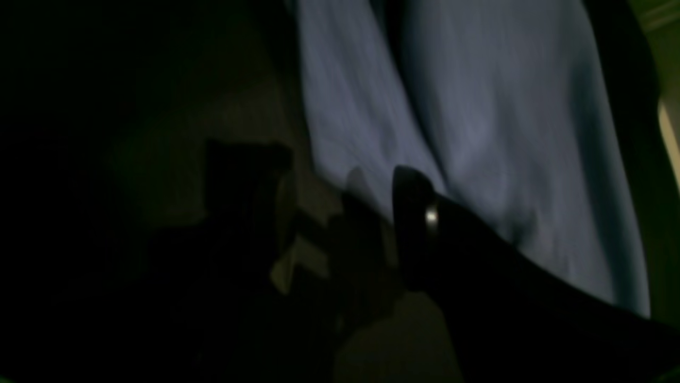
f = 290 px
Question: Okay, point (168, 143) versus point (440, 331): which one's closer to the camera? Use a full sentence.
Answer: Looking at point (168, 143) and point (440, 331), the camera sits closer to point (168, 143).

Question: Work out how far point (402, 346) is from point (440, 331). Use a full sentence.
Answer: The distance separating point (402, 346) and point (440, 331) is roughly 1.0 inches.

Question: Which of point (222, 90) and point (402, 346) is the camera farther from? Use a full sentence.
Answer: Of point (222, 90) and point (402, 346), the camera is farther from point (402, 346).

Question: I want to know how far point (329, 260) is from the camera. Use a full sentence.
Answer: In this image, the depth of point (329, 260) is roughly 5.5 inches.

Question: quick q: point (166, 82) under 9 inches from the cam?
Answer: Yep.

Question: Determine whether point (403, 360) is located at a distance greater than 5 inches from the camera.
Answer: Yep.

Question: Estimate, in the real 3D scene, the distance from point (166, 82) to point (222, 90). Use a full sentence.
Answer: Point (166, 82) and point (222, 90) sit about 0.8 inches from each other.

